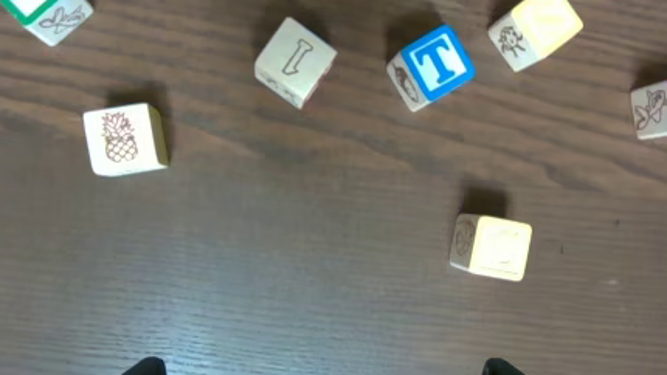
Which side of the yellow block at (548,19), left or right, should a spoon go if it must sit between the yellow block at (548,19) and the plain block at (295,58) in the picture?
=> left
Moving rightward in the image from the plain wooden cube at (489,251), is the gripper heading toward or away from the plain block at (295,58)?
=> away from
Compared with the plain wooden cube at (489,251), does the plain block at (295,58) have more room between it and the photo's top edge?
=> no
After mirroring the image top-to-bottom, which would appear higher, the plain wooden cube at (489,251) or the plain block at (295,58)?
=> the plain wooden cube
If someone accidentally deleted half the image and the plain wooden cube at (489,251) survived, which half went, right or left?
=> left
